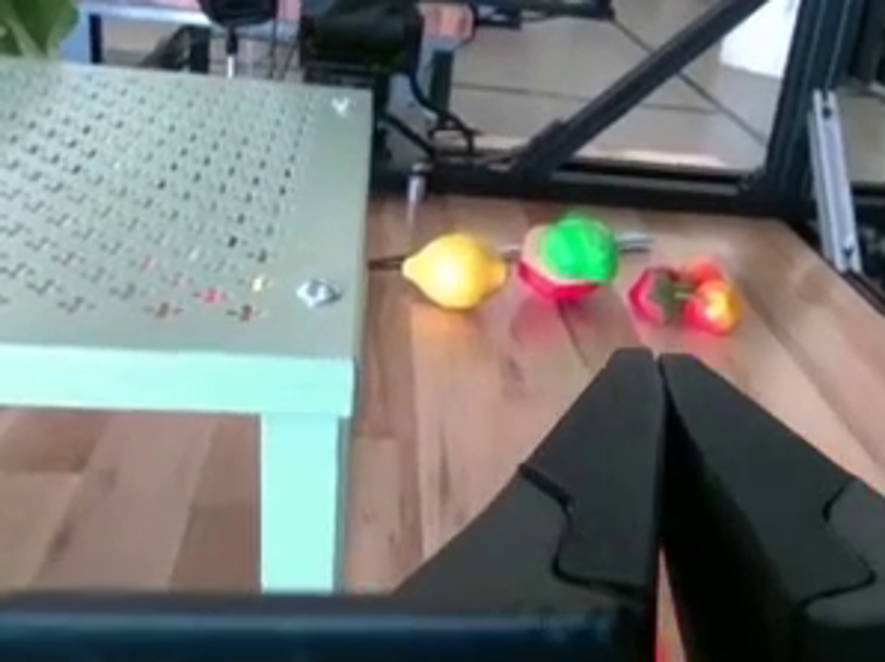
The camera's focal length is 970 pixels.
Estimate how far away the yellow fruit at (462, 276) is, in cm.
64.2
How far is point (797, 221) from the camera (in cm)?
86.2
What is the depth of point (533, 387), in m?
0.547
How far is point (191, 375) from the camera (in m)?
0.206
